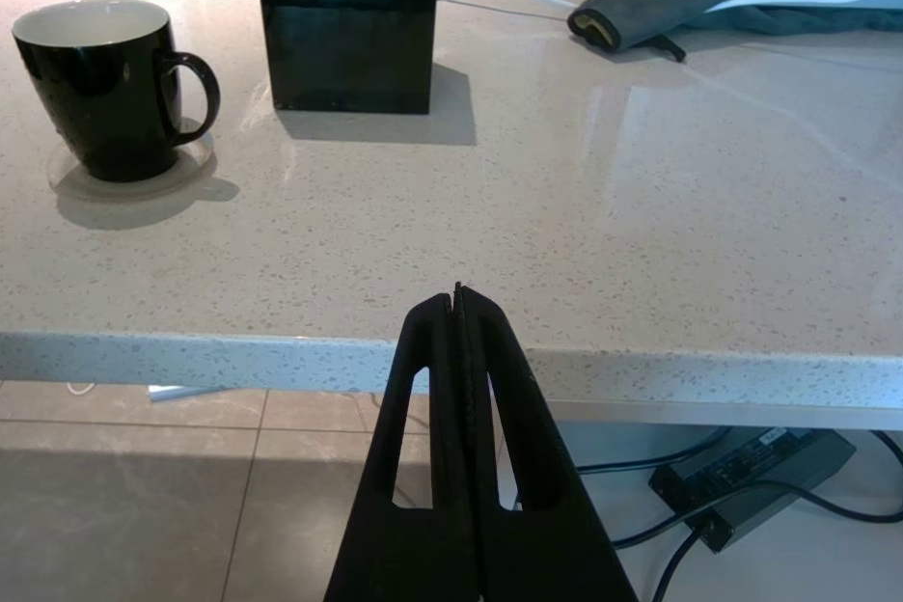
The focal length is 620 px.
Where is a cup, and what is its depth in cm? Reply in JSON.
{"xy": [102, 62], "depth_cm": 35.8}
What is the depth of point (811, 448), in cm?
67.9
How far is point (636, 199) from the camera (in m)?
0.404
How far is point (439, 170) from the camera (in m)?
0.422
